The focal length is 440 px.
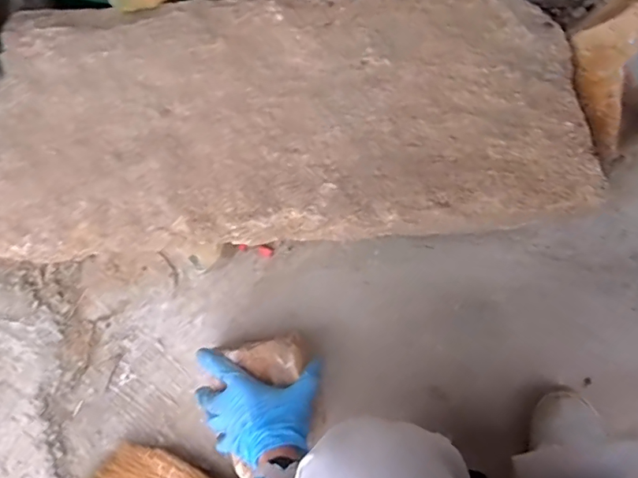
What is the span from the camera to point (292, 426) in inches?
18.19

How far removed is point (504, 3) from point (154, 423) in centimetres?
71.2

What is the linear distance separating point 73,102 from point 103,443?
1.547ft

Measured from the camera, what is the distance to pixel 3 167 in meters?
0.468

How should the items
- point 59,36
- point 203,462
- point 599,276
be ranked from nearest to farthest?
point 59,36
point 599,276
point 203,462

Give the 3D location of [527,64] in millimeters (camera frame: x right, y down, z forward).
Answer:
(238, -200, 484)

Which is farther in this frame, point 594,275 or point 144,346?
point 144,346

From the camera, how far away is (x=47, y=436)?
669 millimetres

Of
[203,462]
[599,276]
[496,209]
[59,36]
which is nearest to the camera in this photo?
[496,209]

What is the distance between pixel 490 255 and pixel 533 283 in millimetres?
62

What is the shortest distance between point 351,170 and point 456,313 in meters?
0.261

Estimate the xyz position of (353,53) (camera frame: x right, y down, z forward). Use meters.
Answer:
(0.039, -0.208, 0.482)

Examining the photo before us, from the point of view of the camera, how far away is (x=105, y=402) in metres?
0.664

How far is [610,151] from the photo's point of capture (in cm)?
47.2

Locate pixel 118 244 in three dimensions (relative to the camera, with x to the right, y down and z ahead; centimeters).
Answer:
(-20.3, 0.4, 46.2)

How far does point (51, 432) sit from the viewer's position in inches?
26.38

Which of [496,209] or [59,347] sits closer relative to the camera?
[496,209]

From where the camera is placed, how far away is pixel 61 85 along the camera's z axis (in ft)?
1.596

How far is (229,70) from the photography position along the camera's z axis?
0.477 m

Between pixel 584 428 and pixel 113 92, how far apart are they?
2.168 feet

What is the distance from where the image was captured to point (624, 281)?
0.540 metres

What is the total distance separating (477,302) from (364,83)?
317 millimetres

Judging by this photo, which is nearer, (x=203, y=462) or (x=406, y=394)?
(x=406, y=394)
